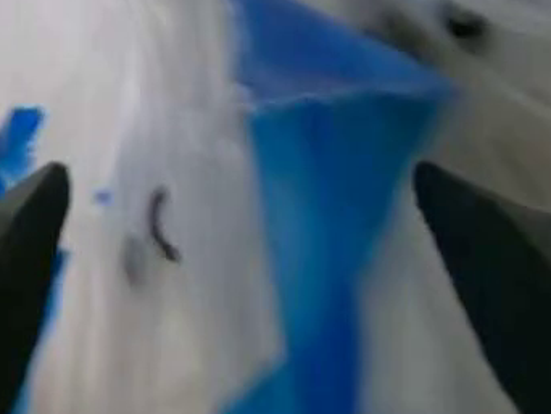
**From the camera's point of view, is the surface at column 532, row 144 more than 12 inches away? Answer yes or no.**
no

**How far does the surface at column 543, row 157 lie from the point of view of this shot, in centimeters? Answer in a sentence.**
The camera sees the surface at column 543, row 157 at a depth of 22.9 centimeters.

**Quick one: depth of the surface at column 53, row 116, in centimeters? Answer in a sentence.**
The surface at column 53, row 116 sits 47.5 centimeters from the camera.

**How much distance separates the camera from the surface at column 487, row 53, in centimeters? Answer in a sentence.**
The surface at column 487, row 53 is at a depth of 22.2 centimeters.

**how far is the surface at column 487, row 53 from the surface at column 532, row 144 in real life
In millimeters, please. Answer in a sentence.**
Measured in 3D, the distance from the surface at column 532, row 144 to the surface at column 487, row 53 is 34 millimeters.

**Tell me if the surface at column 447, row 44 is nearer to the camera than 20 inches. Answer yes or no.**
yes

